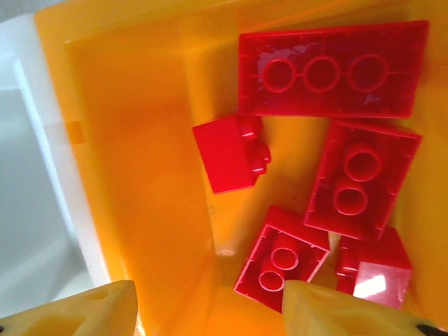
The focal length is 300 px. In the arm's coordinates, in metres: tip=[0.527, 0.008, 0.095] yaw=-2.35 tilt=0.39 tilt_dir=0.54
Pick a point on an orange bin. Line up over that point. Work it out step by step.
Orange bin: at (141, 150)
Spot straight below the gripper: (259, 206)
Gap right in the image ≈ -0.037 m
Gap up in the image ≈ 0.038 m
Image right, in the arm's axes = (cos(yaw), sin(yaw)) = (cos(-2.35), sin(-2.35)) = (-0.703, -0.711)
Image up, in the arm's axes = (-sin(yaw), cos(yaw)) = (0.711, -0.703)
Move = gap right * image right + gap up * image up = -0.037 * (-0.703, -0.711) + 0.038 * (0.711, -0.703) = (0.053, 0.000) m
Goal = tip + move = (0.527, 0.008) + (0.053, 0.000) = (0.580, 0.008) m
Distance to move = sqrt(0.053^2 + 0.000^2) = 0.053 m
Lined up already (within 0.02 m)? 0.053 >= 0.02, so no
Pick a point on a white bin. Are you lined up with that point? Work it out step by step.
White bin: at (13, 188)
Spot straight below the gripper: (259, 206)
Gap right in the image ≈ -0.149 m
Gap up in the image ≈ -0.001 m
Image right, in the arm's axes = (cos(yaw), sin(yaw)) = (cos(-2.35), sin(-2.35)) = (-0.703, -0.711)
Image up, in the arm's axes = (-sin(yaw), cos(yaw)) = (0.711, -0.703)
Move = gap right * image right + gap up * image up = -0.149 * (-0.703, -0.711) + (-0.001) * (0.711, -0.703) = (0.104, 0.107) m
Goal = tip + move = (0.527, 0.008) + (0.104, 0.107) = (0.631, 0.115) m
Distance to move = sqrt(0.104^2 + 0.107^2) = 0.149 m
Lined up (within 0.02 m)? 0.149 >= 0.02, so no
